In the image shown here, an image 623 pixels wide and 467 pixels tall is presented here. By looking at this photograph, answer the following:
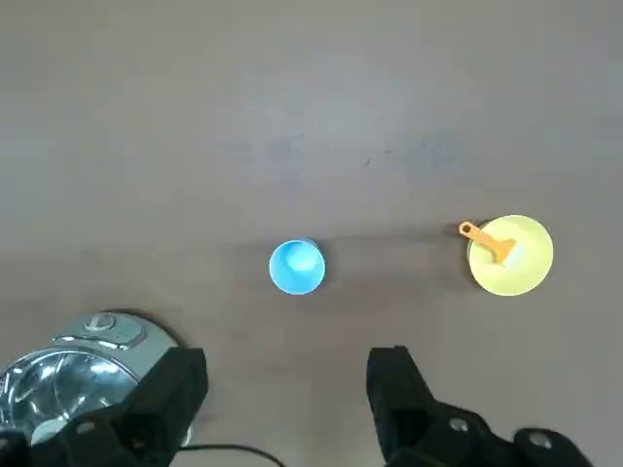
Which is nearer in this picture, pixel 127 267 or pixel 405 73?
pixel 405 73

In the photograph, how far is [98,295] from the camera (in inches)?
24.71

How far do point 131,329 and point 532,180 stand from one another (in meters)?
0.644

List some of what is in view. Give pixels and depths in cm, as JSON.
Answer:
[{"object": "blue IKEA cup", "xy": [295, 266], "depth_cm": 59.3}, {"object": "cup brush", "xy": [485, 240], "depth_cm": 54.6}]

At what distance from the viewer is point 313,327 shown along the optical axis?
2.029 feet

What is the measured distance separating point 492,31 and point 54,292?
798 millimetres

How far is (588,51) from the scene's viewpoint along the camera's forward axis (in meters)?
0.529

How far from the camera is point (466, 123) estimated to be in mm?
553

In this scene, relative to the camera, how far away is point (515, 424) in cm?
63.1

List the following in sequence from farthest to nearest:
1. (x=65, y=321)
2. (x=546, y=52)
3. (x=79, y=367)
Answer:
(x=65, y=321), (x=79, y=367), (x=546, y=52)

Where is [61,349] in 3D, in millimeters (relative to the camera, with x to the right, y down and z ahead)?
(-346, 154, 510)

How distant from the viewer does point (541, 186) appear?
563mm

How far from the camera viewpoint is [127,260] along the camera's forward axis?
0.614 m

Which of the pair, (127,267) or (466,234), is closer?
(466,234)

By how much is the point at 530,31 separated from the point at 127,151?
62.1cm

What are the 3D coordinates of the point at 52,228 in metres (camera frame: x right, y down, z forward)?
(-0.430, -0.015, 0.611)

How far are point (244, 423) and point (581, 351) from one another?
575 mm

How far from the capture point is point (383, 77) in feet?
1.797
